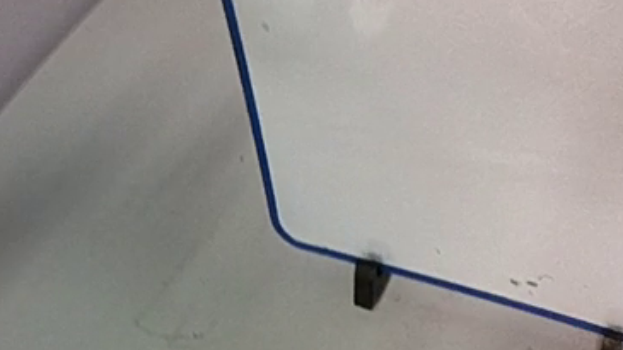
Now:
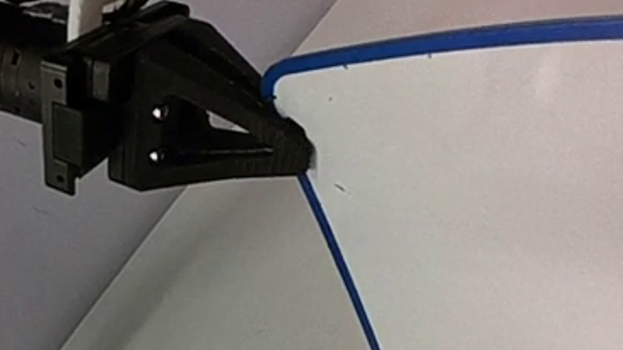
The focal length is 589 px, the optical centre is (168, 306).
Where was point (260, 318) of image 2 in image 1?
[128, 177]
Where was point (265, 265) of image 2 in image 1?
[129, 132]
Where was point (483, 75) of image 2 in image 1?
out of view
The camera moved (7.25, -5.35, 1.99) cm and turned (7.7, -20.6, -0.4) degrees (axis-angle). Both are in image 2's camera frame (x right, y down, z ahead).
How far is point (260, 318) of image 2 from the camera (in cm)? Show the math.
Match in image 1: (128, 177)
Lens distortion: small
Corrected for the turn = (128, 177) rotated by (-7.7, 20.6, 0.4) degrees = (344, 256)
Parallax in x = 344 - 260 = 84 px
Pixels from centre = 344 - 168 = 176 px
Depth = (focal length × move right - pixels from centre × move ahead) / parallax = (589 × 7.25 - 176 × 1.99) / 84 = (4270.25 - 350.24) / 84 = 3920.01 / 84 = 46.7 cm
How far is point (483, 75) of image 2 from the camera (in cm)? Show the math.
Match in image 1: out of view, so can't triangulate
Depth ≈ 14.8 cm
